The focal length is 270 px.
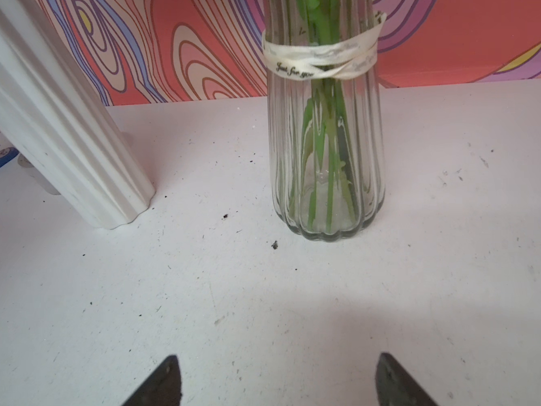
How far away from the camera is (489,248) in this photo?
212 mm

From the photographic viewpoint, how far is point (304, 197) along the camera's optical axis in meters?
0.22

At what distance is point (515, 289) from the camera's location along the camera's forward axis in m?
0.19

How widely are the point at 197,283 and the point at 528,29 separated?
1.627 ft

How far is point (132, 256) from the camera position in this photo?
0.28 meters

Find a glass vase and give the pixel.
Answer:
[325,138]

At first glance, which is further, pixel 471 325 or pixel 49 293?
pixel 49 293

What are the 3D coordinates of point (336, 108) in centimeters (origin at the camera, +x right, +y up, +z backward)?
(4.3, 5.7, -17.6)

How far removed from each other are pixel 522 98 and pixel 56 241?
58.1cm

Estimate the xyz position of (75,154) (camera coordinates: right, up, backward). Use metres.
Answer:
(-0.172, 0.039, -0.249)

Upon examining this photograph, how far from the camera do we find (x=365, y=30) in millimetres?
151

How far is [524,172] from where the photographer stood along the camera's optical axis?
0.26 meters

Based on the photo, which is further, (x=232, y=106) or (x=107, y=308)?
(x=232, y=106)

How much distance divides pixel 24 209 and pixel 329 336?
43.2cm

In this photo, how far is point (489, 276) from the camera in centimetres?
19.7

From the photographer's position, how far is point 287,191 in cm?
22.5

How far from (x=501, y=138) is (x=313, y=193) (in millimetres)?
240

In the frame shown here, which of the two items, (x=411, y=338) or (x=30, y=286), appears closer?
(x=411, y=338)
